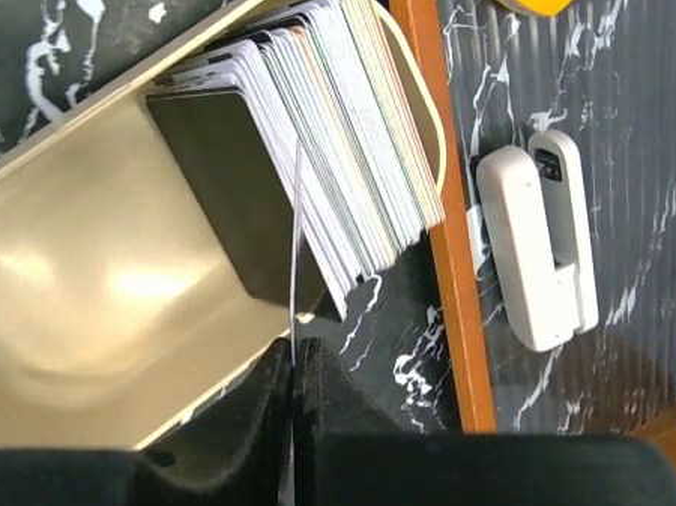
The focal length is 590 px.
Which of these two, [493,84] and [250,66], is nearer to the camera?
[250,66]

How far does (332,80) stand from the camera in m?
0.179

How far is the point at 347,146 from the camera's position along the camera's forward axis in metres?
0.188

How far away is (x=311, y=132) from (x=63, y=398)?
0.457 ft

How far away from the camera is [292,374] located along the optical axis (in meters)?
0.112

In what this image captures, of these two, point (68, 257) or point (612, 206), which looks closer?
point (68, 257)

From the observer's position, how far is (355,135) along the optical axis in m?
0.188

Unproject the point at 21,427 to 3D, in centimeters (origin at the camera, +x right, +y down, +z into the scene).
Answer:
(-11.0, 6.0, 19.9)

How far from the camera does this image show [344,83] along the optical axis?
0.181 metres

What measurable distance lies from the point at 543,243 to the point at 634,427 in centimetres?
20.4

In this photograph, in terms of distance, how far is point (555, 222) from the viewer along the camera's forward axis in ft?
0.907

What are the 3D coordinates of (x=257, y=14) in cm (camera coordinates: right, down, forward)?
(-2.5, -7.3, 18.3)

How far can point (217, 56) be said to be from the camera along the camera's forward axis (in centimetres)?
17.5

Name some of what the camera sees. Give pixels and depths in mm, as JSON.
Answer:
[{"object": "cream tray", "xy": [74, 305], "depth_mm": 221}]

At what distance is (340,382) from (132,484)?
0.078m

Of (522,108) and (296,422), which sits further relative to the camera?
(522,108)

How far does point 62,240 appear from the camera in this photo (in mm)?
212

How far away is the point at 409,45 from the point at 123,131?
10.9cm
